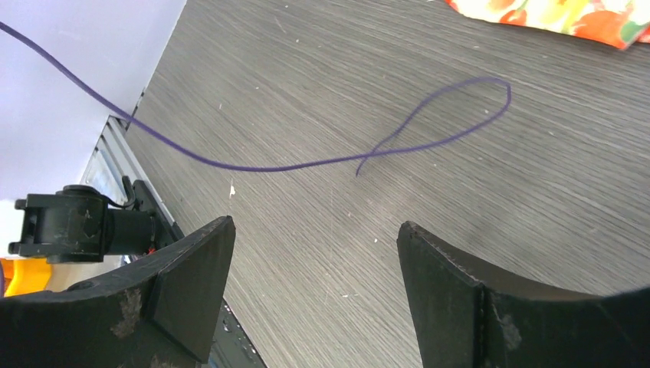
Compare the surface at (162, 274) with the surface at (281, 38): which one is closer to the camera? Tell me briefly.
The surface at (162, 274), it seems.
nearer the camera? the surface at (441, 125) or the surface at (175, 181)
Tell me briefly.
Going with the surface at (441, 125).
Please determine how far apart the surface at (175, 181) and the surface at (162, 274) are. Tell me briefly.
About 16.8 inches.
